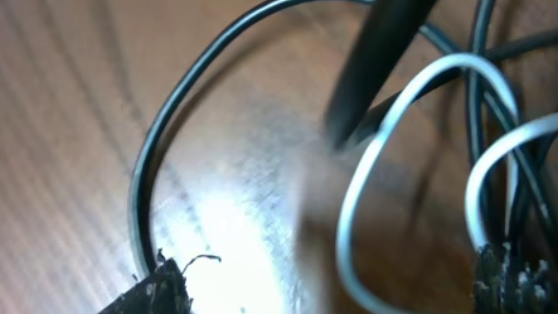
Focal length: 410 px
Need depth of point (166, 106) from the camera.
Around 15.4 cm

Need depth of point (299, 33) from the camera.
Around 14.6 cm

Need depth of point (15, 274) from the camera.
Around 16.7 cm

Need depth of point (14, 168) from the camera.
Around 17.1 cm

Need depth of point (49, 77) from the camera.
Around 17.1 cm

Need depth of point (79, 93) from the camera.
Around 16.7 cm

